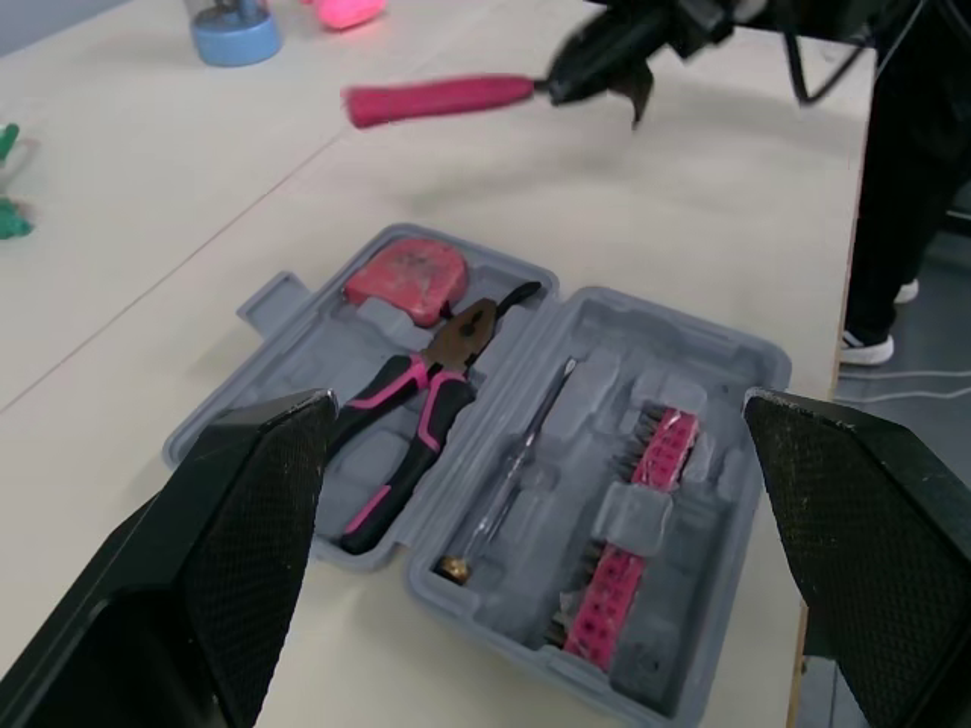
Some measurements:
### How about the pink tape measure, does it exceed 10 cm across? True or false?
false

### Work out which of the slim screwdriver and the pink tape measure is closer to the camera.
The slim screwdriver is nearer the lens.

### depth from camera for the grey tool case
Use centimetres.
31.9 cm, roughly.

